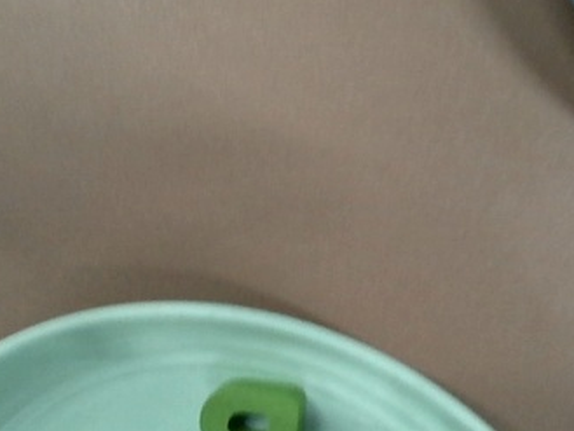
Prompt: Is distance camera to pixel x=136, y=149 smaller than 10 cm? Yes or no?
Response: no

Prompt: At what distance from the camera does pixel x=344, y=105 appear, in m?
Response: 0.164 m

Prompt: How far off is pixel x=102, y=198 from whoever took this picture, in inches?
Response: 6.9 in

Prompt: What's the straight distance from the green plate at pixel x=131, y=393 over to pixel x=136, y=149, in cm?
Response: 6.1 cm

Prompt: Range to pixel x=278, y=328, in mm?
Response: 148 mm

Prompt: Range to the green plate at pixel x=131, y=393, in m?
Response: 0.166 m

